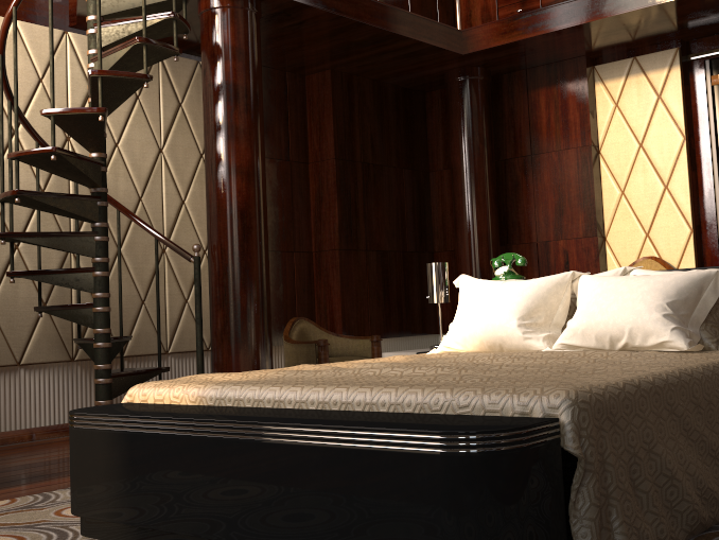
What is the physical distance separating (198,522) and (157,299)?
112 inches

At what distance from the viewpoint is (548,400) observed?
6.05 ft

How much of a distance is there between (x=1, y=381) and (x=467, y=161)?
327 cm

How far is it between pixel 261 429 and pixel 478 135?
4.66 meters

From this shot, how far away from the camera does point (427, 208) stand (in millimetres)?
7005

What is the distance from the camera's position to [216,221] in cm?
472

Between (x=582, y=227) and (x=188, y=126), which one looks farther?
(x=582, y=227)

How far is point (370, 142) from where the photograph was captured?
655cm

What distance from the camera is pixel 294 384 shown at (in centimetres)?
236

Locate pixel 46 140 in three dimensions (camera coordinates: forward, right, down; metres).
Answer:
(4.94, -1.63, -0.68)

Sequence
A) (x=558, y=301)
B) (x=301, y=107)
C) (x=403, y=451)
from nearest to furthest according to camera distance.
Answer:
(x=403, y=451) → (x=558, y=301) → (x=301, y=107)

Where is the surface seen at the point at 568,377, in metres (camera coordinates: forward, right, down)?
(2.13, 0.48, 0.24)

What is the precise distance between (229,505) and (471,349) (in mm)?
1482

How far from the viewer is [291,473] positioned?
6.41 feet

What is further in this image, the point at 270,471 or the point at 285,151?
the point at 285,151

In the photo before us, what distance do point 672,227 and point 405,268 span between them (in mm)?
1880

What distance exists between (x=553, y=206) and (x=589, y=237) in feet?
1.11

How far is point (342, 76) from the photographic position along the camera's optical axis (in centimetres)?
638

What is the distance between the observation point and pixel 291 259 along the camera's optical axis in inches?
245

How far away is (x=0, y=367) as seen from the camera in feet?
15.4

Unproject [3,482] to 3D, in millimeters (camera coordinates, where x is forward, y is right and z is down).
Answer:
(3513, -1299, 773)

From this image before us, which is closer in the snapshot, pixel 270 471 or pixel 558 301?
pixel 270 471

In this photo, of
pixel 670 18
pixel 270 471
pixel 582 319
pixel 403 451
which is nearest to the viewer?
pixel 403 451
